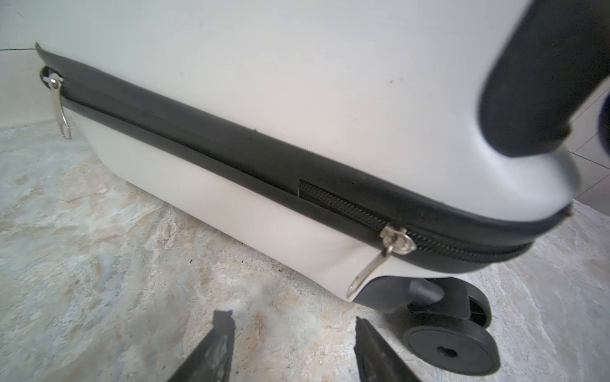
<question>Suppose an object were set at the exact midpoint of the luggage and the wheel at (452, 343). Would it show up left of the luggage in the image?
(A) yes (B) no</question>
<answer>B</answer>
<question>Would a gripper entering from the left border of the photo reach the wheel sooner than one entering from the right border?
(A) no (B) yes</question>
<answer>A</answer>
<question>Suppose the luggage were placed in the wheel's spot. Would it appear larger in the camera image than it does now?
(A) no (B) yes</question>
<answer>A</answer>
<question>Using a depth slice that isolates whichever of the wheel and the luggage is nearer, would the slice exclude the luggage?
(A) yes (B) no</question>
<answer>B</answer>
